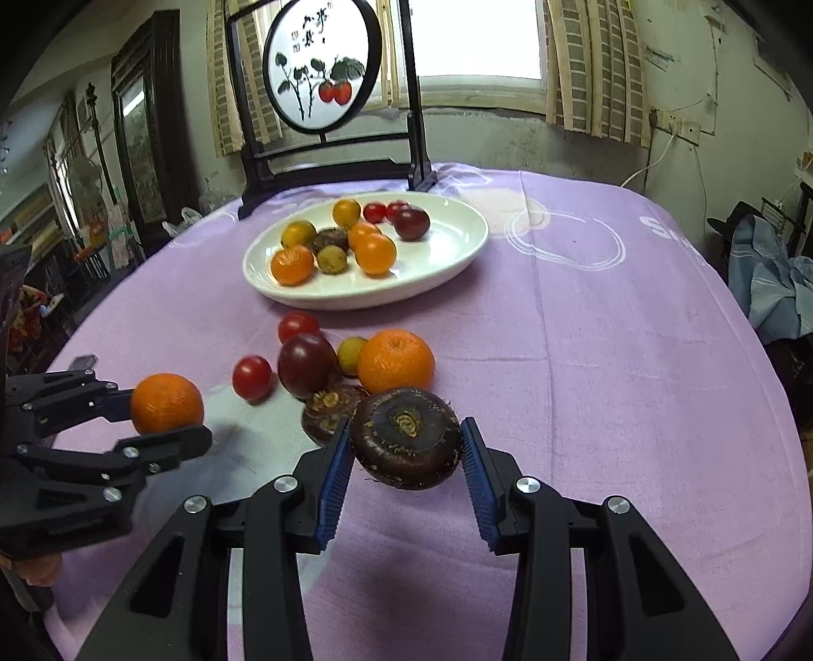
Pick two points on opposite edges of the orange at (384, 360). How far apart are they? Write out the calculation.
Actual size ≈ 4.4 cm
Edges: (357, 363), (433, 357)
Apparent size = sqrt((433 - 357)^2 + (363 - 357)^2) = 76 px
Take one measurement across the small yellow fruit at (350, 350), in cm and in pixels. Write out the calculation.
Actual size ≈ 2.6 cm
Edges: (343, 374), (355, 336)
Apparent size = sqrt((355 - 343)^2 + (374 - 336)^2) = 40 px
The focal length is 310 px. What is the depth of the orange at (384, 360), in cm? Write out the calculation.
Depth = focal length * actual size / apparent size = 310 * 4.4 / 76 = 17.9 cm
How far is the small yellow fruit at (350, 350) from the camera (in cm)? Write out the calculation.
Depth = focal length * actual size / apparent size = 310 * 2.6 / 40 = 20.1 cm
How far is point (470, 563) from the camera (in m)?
0.118
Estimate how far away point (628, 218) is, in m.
0.349
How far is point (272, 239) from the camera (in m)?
0.337
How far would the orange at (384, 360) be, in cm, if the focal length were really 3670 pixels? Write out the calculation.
Depth = focal length * actual size / apparent size = 3670 * 4.4 / 76 = 212.5 cm
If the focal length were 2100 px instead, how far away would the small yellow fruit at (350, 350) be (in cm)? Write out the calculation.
Depth = focal length * actual size / apparent size = 2100 * 2.6 / 40 = 136.5 cm
